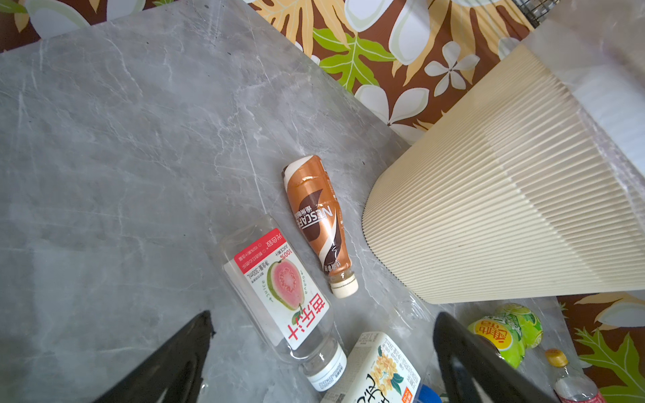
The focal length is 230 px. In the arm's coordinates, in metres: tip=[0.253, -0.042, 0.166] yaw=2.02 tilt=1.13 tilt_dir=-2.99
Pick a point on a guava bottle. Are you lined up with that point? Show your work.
Guava bottle: at (287, 305)
Spot straight below the gripper: (230, 342)
Gap right in the image ≈ 0.034 m
Gap up in the image ≈ 0.026 m
Image right, in the arm's axes = (cos(yaw), sin(yaw)) = (cos(2.02), sin(2.02)) = (-0.434, 0.901)
Image up, in the arm's axes = (-sin(yaw), cos(yaw)) = (-0.901, -0.434)
Move = gap right * image right + gap up * image up = 0.034 * (-0.434, 0.901) + 0.026 * (-0.901, -0.434) = (-0.038, 0.019) m
Goal = tip + move = (0.253, -0.042) + (-0.038, 0.019) = (0.215, -0.023) m
Length of the move = sqrt((-0.038)^2 + 0.019^2) = 0.042 m
Lined up (within 0.02 m)? 0.042 >= 0.02, so no
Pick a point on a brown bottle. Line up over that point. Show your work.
Brown bottle: at (307, 185)
Spot straight below the gripper: (230, 342)
Gap right in the image ≈ 0.043 m
Gap up in the image ≈ 0.148 m
Image right, in the arm's axes = (cos(yaw), sin(yaw)) = (cos(2.02), sin(2.02)) = (-0.434, 0.901)
Image up, in the arm's axes = (-sin(yaw), cos(yaw)) = (-0.901, -0.434)
Move = gap right * image right + gap up * image up = 0.043 * (-0.434, 0.901) + 0.148 * (-0.901, -0.434) = (-0.152, -0.025) m
Goal = tip + move = (0.253, -0.042) + (-0.152, -0.025) = (0.101, -0.067) m
Length of the move = sqrt((-0.152)^2 + (-0.025)^2) = 0.154 m
Already lined up (within 0.02 m)? 0.154 >= 0.02, so no
